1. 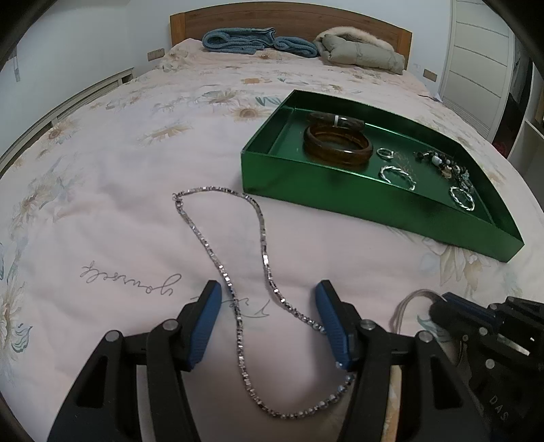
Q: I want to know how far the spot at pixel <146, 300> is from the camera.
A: About 0.098 m.
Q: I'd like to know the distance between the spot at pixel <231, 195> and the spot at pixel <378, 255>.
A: About 0.109 m.
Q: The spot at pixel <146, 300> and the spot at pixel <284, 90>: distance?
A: About 0.430 m.
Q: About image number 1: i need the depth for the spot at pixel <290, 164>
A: About 0.125 m.
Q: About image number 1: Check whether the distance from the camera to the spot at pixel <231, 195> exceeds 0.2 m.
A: Nope.
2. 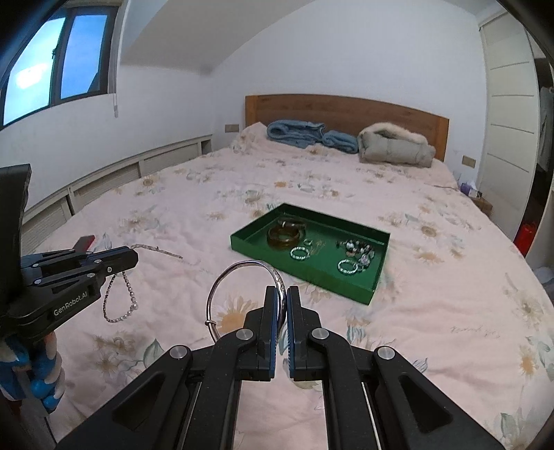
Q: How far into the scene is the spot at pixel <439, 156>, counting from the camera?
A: About 1.382 m.
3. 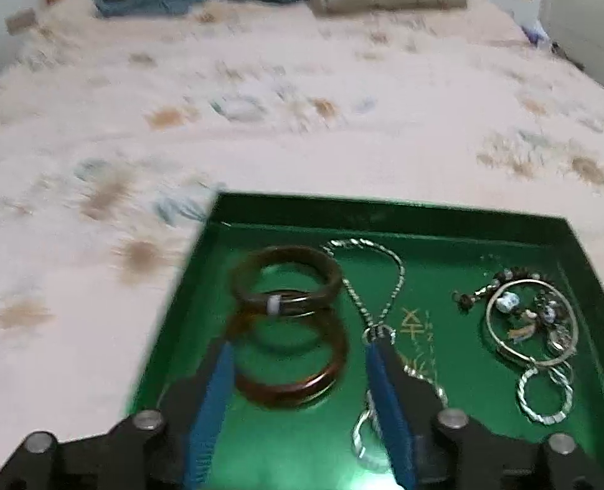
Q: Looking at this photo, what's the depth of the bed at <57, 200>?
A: About 0.355 m.
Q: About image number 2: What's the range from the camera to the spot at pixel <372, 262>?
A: About 0.421 m.
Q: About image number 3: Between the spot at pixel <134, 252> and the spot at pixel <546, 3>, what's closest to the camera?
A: The spot at pixel <134, 252>.
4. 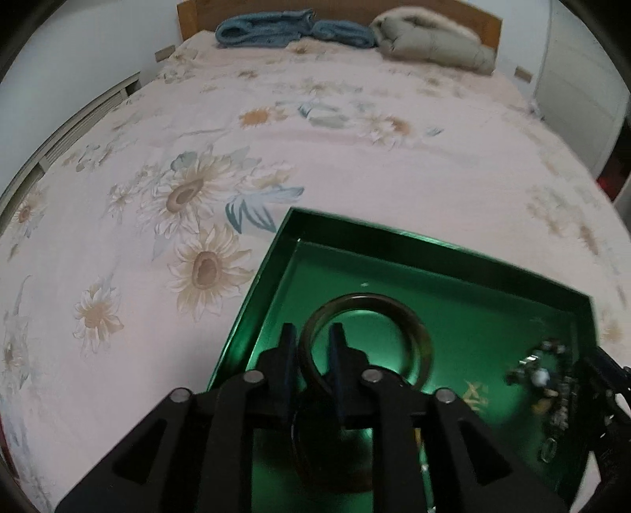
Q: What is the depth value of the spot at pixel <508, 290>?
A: About 0.147 m.
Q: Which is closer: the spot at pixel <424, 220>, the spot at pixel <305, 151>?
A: The spot at pixel <424, 220>.
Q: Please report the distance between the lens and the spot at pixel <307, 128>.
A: About 0.283 m.
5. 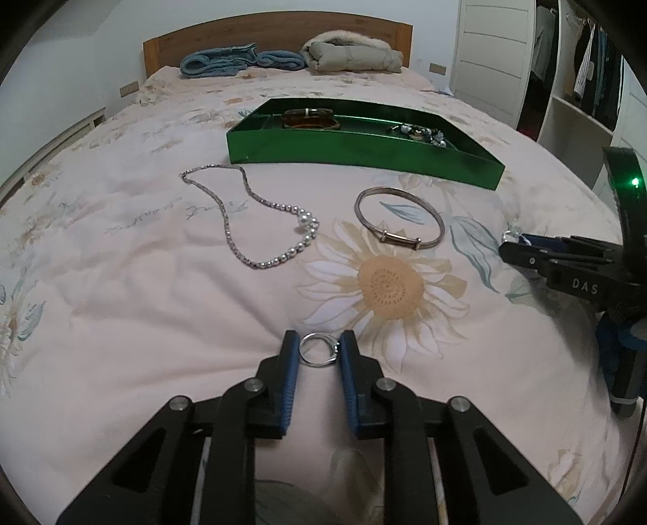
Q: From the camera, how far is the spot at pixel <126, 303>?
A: About 0.116 m.
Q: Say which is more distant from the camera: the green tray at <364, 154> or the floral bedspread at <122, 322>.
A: The green tray.
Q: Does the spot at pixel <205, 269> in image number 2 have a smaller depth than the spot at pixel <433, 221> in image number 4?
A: Nope.
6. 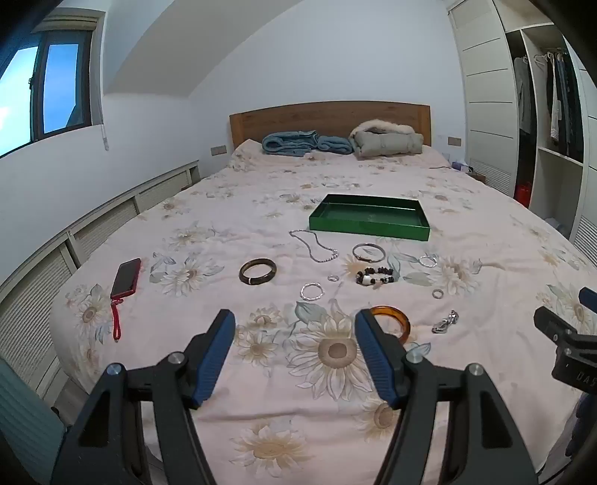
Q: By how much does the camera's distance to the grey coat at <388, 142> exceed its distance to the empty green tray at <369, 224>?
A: About 0.861 m.
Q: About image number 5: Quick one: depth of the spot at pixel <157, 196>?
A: About 0.188 m.
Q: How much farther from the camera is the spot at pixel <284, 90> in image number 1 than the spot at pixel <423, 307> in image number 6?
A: 0.050 m.
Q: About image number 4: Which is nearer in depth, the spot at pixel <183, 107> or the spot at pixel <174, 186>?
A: The spot at pixel <174, 186>.
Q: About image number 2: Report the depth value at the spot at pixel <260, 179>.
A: About 0.884 m.
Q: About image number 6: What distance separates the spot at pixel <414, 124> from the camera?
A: About 1.641 m.
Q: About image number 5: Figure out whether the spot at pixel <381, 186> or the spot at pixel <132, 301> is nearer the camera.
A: The spot at pixel <132, 301>.
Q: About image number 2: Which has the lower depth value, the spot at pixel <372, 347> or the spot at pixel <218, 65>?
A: The spot at pixel <372, 347>.
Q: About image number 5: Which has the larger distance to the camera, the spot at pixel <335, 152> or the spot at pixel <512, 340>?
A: The spot at pixel <335, 152>.
